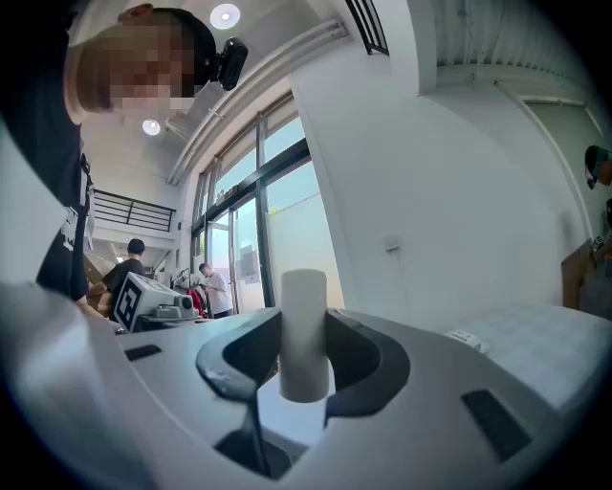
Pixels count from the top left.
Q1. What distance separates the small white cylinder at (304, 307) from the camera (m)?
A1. 0.10

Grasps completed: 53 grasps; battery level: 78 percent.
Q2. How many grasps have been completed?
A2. A total of 53 grasps have been completed.

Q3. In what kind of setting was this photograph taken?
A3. A bright indoor room with white walls

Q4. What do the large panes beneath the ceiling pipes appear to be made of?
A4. Clear glass

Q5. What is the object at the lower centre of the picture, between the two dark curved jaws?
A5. It is a plain, pale cylinder standing upright.

